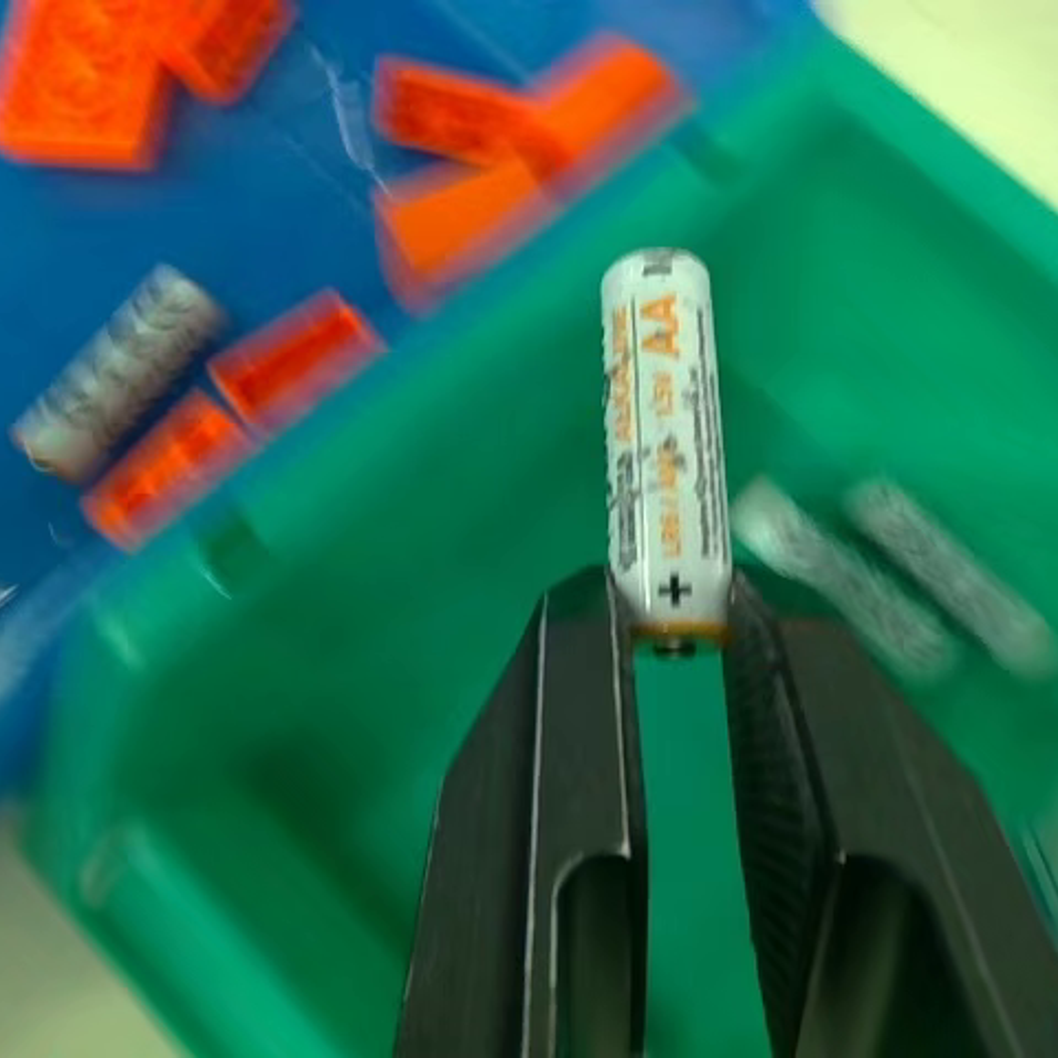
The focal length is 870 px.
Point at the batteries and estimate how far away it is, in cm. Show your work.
Position in the image: (851, 580)
Edge pixels: (740, 499), (950, 670)
Size in pixels = sqrt((950 - 740)^2 + (670 - 499)^2) = 271 px
Real size ≈ 5.1 cm
Depth = focal length * real size / size in pixels = 870 * 5.1 / 271 = 16.4 cm
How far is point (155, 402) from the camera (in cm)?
18.0
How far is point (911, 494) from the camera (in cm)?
16.4
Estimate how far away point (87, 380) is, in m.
0.174
